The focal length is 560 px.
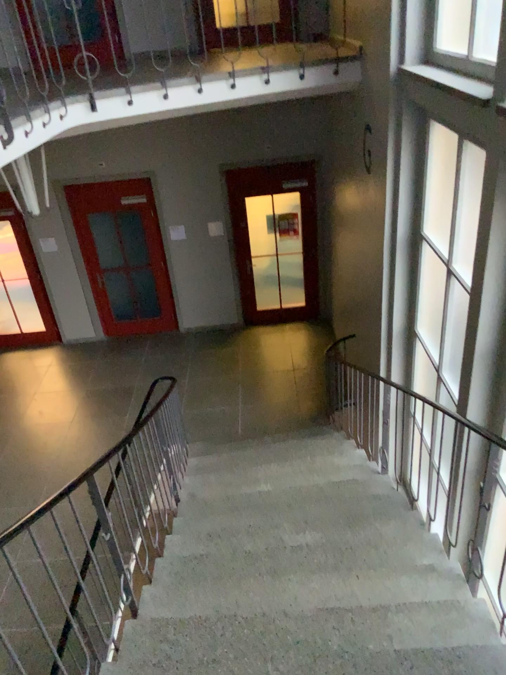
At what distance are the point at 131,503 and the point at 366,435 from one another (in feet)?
8.06

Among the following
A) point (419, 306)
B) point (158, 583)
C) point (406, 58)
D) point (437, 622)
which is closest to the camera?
point (437, 622)

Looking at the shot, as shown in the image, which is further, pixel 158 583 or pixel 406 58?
pixel 406 58

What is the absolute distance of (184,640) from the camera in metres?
2.38

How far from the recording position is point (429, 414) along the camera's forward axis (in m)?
3.34

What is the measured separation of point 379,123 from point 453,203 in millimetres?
1067

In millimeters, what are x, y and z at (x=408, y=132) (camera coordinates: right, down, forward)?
(1118, -1415, 3984)

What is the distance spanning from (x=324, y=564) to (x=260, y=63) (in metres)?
3.77

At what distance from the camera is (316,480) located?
4.34 meters

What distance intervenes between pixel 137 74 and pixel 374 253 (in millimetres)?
2408

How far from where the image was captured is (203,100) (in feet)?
15.0

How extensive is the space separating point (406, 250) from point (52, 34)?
9.76ft

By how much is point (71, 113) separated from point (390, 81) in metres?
2.30

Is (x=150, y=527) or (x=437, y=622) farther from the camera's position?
(x=150, y=527)

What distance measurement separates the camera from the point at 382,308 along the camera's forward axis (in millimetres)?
4727

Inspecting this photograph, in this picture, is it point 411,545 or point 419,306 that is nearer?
point 411,545

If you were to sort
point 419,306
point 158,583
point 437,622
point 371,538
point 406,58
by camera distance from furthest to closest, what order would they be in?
point 419,306
point 406,58
point 371,538
point 158,583
point 437,622

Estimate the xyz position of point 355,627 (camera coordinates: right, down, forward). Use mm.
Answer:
(444, 1270, 2385)

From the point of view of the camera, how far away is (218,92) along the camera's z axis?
4.57 metres

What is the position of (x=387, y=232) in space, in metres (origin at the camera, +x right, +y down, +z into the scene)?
(1.09, -0.79, 4.47)

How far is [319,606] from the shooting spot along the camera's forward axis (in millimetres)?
2568

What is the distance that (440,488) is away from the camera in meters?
3.19

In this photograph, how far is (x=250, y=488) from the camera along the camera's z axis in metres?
4.31
